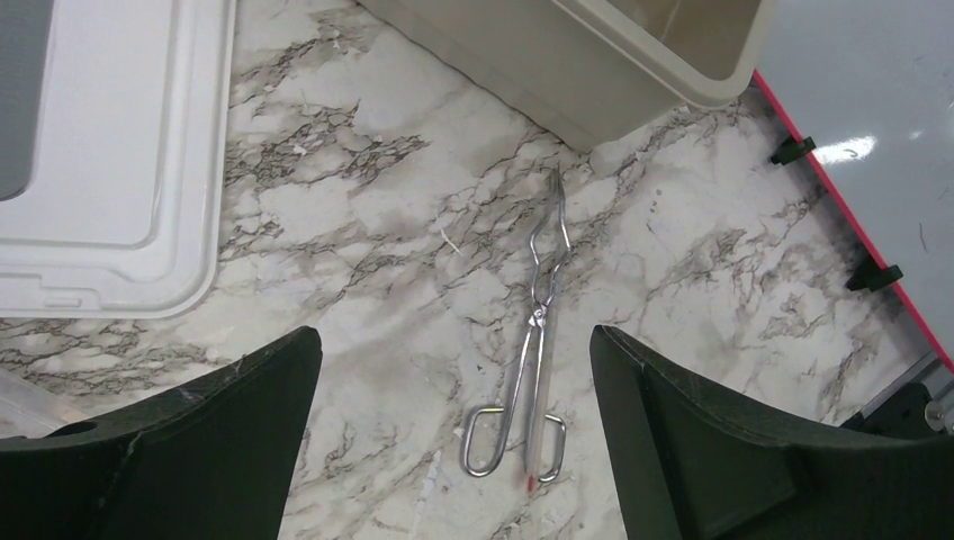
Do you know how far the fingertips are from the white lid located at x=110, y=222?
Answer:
approx. 9.7 inches
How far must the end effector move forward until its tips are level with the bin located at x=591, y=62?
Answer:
approx. 7.9 inches
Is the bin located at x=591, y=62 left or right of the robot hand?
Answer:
right
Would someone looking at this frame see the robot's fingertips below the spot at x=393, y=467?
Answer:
no
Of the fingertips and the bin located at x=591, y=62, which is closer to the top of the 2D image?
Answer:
the bin located at x=591, y=62
